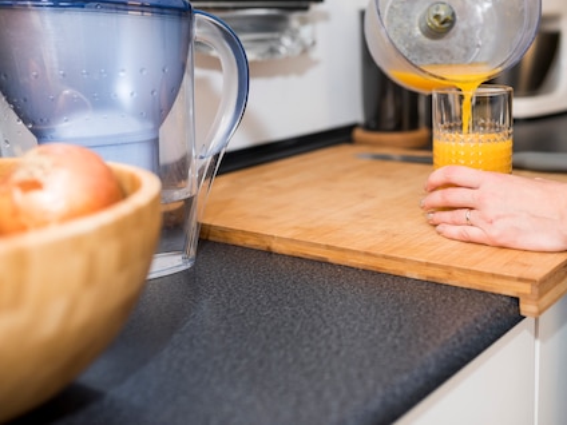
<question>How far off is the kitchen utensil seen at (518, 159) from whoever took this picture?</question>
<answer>About 144.2 cm</answer>
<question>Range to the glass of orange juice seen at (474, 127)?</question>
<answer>About 126.5 cm</answer>
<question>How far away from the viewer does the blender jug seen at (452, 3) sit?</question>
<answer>About 130.3 cm</answer>
